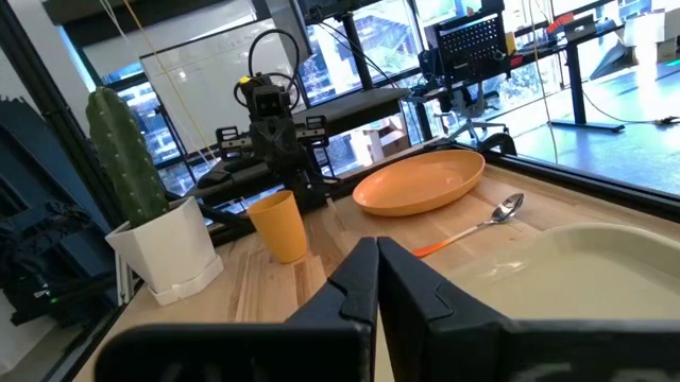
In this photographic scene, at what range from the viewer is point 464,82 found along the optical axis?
2.350 metres

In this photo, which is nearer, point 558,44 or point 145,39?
point 558,44

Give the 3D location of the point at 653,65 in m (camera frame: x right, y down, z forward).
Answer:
(3.205, -1.323, 3.559)

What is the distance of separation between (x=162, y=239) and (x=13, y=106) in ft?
9.974

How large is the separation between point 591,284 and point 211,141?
10.883 ft

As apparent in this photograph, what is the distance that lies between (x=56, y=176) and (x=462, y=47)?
121.79 inches

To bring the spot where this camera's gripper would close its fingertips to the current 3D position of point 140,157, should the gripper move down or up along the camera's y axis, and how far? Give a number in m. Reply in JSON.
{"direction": "up", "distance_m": 0.074}

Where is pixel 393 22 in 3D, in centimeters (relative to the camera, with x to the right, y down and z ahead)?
(45.7, -168.2, 340.5)

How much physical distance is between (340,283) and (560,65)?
4.112 meters

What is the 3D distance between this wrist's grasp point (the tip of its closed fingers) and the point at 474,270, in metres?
0.295

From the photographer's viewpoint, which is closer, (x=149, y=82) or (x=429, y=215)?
(x=429, y=215)

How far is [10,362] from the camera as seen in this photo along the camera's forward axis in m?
2.134

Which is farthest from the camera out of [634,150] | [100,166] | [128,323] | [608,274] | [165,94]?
[165,94]

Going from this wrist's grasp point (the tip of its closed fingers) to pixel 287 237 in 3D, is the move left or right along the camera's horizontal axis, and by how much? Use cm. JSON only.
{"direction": "left", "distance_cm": 10.7}

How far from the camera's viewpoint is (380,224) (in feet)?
1.918

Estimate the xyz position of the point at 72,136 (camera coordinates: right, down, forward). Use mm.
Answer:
(-526, -105, 648)

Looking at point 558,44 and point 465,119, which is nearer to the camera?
point 558,44

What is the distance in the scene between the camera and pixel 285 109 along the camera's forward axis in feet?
1.967

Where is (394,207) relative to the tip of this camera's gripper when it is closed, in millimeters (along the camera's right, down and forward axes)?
(67, 8, 456)

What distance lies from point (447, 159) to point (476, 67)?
1897 millimetres

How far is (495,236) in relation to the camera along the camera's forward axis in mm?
443

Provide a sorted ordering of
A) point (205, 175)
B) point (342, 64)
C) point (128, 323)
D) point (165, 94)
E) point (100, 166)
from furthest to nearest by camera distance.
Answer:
point (342, 64)
point (165, 94)
point (205, 175)
point (100, 166)
point (128, 323)

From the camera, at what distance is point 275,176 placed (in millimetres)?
748

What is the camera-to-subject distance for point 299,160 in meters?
0.741

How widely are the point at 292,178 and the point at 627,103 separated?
11.855 feet

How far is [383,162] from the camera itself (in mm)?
870

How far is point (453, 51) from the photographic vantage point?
2.275 m
